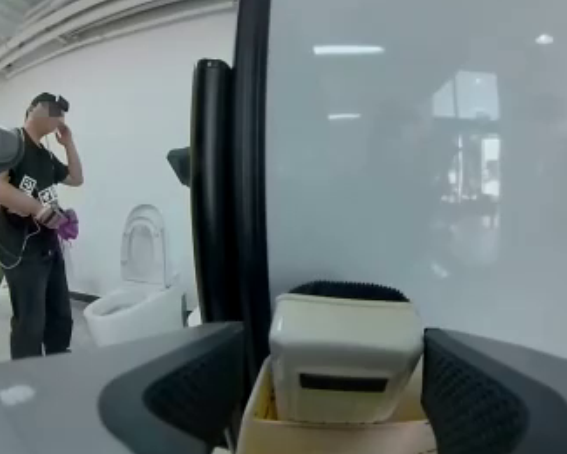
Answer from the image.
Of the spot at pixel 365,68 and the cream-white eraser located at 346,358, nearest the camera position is the cream-white eraser located at 346,358.
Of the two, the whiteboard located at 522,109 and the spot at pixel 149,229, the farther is the spot at pixel 149,229.
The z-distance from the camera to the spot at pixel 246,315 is 0.150m.
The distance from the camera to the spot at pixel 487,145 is 0.116m.
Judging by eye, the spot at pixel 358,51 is 0.122m from the camera.
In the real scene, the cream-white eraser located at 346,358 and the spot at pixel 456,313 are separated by 0.105m, point to point.
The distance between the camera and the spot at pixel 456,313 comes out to 0.137m.
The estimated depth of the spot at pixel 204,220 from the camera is 0.141m.
